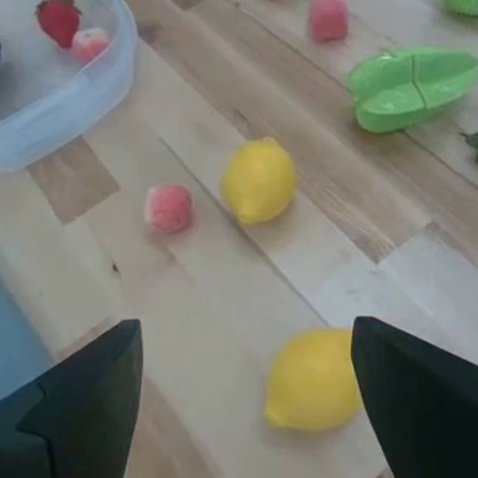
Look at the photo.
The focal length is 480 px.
If someone pokes the left side of the red strawberry at 59,18 from the camera's perspective, does it slide closer or farther with respect to the yellow lemon? -> closer
If the red strawberry at 59,18 were moved to the opposite side of the gripper, would it then be to the right of the gripper from the camera's view? -> yes
Rejecting the object shown lower in the frame, which of the yellow lemon or the red strawberry at 59,18 would be chosen? -> the red strawberry
Flicking between left and right images of a stereo camera here, which would appear to jump less: the red strawberry at 59,18 or the yellow lemon? -> the red strawberry
If a pan meant to centre the yellow lemon went the wrong way, which edge of the view would the yellow lemon drift toward, right or left? -> right
A list sorted from nearest to farthest from the camera puts the red strawberry at 59,18 before the yellow lemon. Is that order correct or wrong? -> wrong
